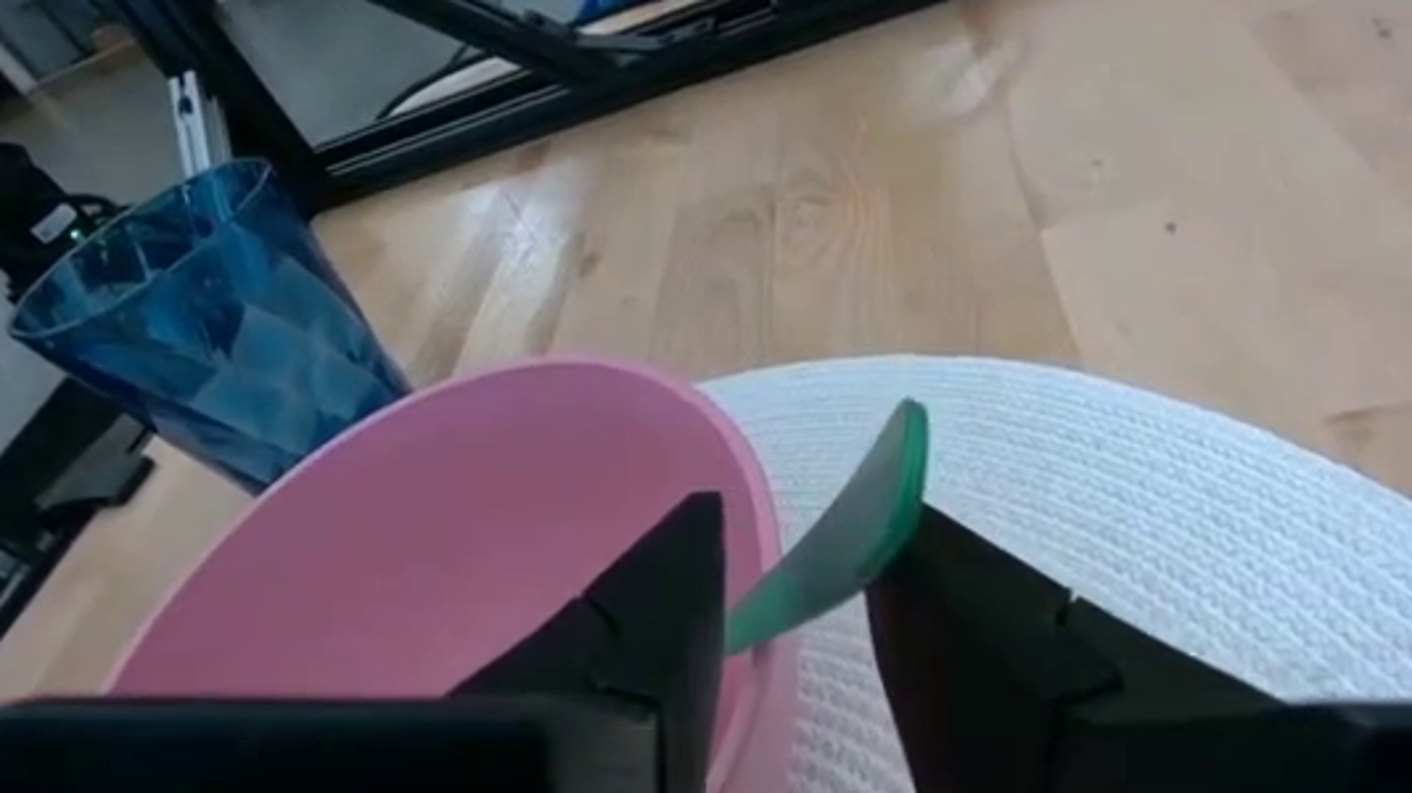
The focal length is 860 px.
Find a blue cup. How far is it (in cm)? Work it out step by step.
Position in the image: (215, 331)
Edges: (116, 403), (326, 260)
Apparent size = √((326 - 116)² + (403 - 260)²) = 254 px
Real size ≈ 7.6 cm
Distance from the camera = focal length × real size / apparent size = 860 × 7.6 / 254 = 25.7 cm
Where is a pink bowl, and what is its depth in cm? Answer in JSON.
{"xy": [427, 561], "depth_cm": 22.1}
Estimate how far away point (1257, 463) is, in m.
0.195
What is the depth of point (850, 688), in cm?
19.5
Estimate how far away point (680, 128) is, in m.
0.450
